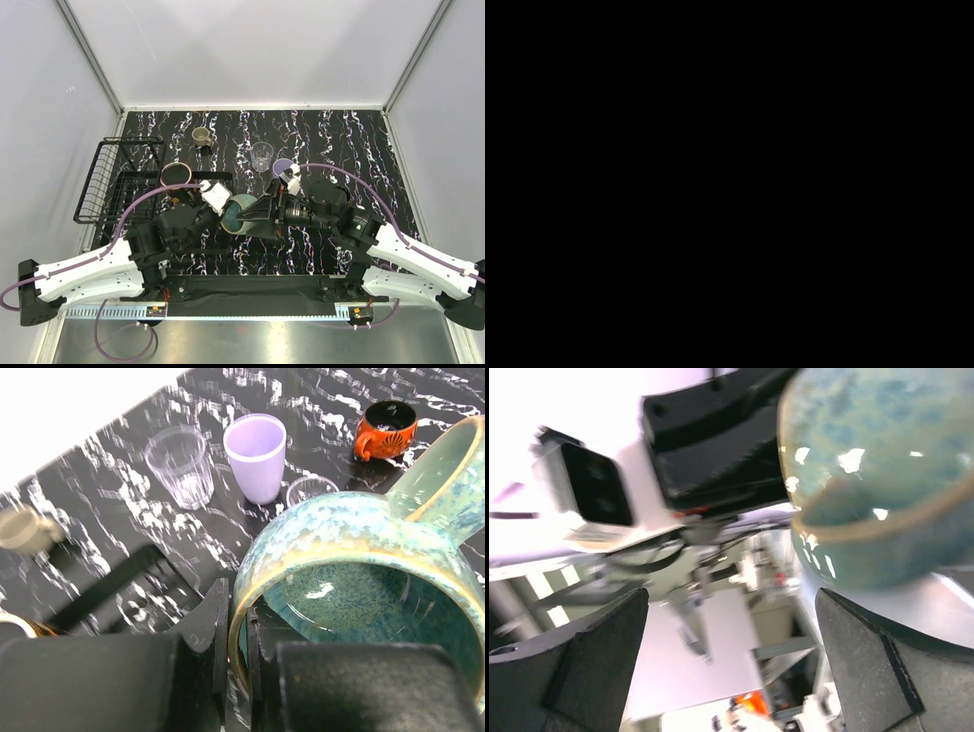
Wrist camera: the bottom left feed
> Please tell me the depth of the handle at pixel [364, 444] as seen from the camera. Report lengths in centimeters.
40.6 centimeters
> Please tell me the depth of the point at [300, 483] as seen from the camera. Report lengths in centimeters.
45.7 centimeters
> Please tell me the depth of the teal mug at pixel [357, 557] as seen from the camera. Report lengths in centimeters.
8.9 centimeters
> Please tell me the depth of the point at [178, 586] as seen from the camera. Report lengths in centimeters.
40.5 centimeters
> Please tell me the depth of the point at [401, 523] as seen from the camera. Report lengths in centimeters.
9.6 centimeters
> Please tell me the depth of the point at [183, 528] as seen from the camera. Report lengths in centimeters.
44.8 centimeters
